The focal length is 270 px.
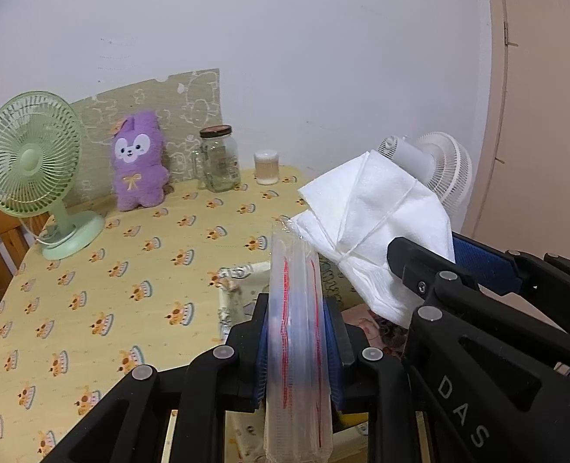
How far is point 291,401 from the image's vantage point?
0.076 m

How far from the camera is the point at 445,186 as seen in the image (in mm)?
597

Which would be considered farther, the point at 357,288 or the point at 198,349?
the point at 198,349

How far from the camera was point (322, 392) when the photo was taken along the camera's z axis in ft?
0.258

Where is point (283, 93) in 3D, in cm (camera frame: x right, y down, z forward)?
(-0.7, -35.6, 62.7)

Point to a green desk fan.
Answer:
(32, 163)

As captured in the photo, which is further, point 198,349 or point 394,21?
point 394,21

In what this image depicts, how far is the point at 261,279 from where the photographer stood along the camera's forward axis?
0.737ft

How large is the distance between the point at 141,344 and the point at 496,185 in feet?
4.135

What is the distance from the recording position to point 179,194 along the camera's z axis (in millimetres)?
598

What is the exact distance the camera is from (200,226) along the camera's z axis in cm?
46.9

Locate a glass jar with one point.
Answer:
[218,159]

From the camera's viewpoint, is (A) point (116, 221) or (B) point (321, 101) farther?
(B) point (321, 101)

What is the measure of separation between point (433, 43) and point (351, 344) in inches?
38.85

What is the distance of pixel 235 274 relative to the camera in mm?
215

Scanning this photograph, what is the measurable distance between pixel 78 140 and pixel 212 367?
0.490m

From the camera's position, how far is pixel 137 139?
19.93 inches

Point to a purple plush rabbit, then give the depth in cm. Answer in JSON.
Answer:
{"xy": [136, 163], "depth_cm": 50.6}

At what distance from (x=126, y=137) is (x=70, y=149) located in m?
0.177

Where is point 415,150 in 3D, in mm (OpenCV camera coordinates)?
(347, -218, 636)
